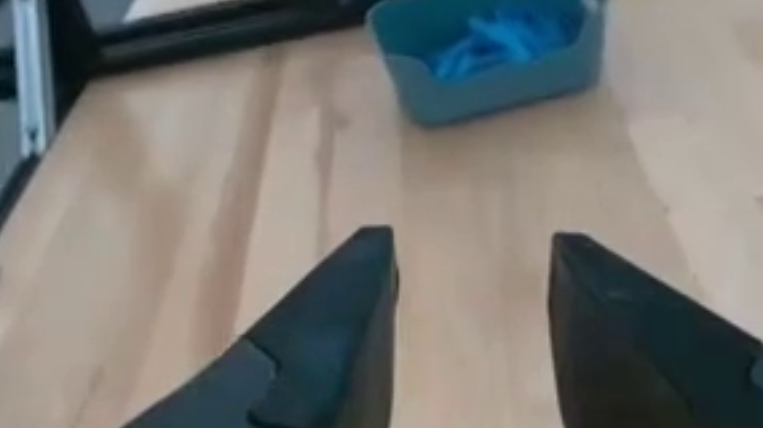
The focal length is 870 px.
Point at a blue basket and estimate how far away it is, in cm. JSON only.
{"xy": [421, 20], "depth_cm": 62.3}
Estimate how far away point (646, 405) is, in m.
0.075
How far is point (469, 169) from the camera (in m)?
0.533
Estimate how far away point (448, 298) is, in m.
0.442
